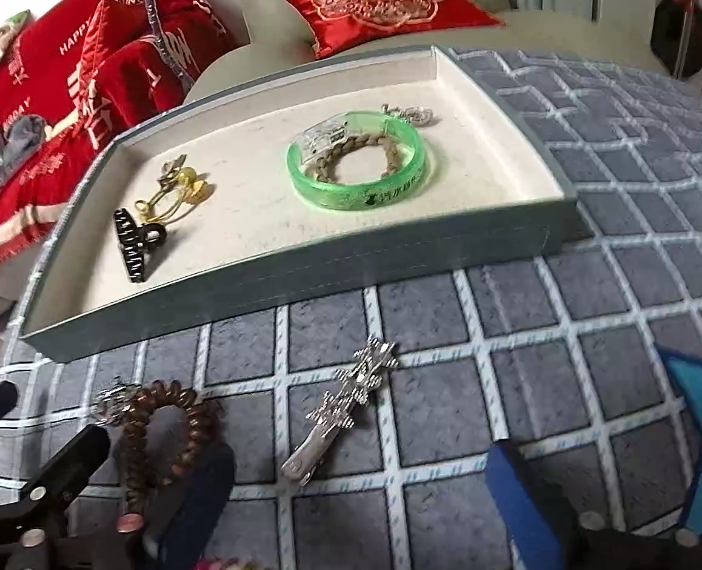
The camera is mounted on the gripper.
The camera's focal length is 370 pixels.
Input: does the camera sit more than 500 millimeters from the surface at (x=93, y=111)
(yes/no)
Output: yes
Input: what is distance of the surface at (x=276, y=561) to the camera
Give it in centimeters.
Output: about 10.0 centimeters
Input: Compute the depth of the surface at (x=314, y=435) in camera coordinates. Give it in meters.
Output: about 0.125 meters
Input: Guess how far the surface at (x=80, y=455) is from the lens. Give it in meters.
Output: about 0.110 meters
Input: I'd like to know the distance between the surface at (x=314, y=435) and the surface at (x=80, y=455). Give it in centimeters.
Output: about 10.0 centimeters
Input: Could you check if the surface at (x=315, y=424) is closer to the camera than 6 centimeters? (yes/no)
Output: no
